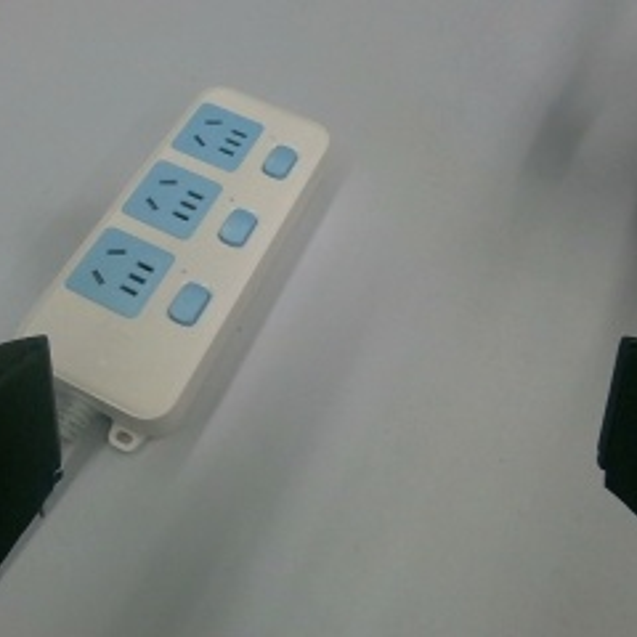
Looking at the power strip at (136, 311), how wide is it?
The power strip at (136, 311) is roughly 81 mm across.
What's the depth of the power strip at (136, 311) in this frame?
From the lens, the power strip at (136, 311) is about 231 mm away.
